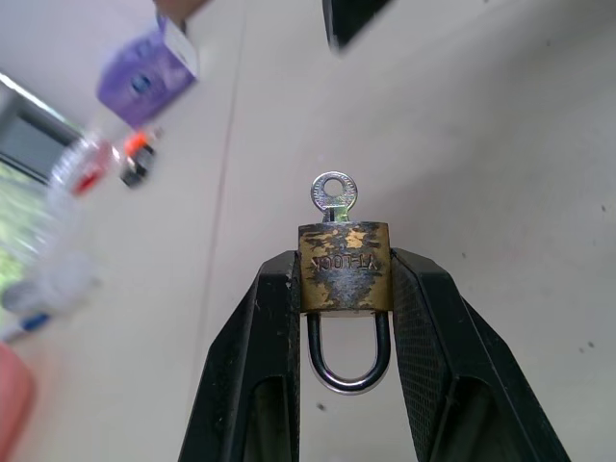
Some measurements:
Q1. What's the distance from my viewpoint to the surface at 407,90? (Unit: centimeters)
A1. 24.7 centimeters

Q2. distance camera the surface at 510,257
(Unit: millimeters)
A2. 161 millimeters

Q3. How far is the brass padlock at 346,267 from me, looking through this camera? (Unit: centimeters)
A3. 9.0 centimeters

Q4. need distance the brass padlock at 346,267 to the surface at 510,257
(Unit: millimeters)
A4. 104 millimeters

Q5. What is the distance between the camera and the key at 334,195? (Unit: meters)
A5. 0.112 meters

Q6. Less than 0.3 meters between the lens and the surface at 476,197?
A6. yep

